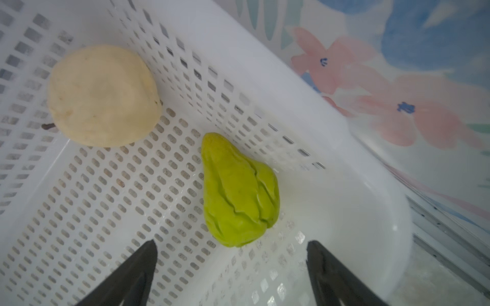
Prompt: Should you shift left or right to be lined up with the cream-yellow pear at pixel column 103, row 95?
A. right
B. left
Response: B

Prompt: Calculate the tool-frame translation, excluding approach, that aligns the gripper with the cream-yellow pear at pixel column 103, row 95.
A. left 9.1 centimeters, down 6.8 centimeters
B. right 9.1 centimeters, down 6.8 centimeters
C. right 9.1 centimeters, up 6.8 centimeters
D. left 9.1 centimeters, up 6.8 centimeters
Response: D

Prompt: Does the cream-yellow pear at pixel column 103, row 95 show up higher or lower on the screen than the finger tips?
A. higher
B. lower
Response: A

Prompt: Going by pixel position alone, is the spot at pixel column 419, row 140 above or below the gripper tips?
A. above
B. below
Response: A

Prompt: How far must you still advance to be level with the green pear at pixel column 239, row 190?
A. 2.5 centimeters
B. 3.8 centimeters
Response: B

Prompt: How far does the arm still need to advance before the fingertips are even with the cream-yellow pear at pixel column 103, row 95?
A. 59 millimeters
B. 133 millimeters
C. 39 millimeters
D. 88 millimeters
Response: A

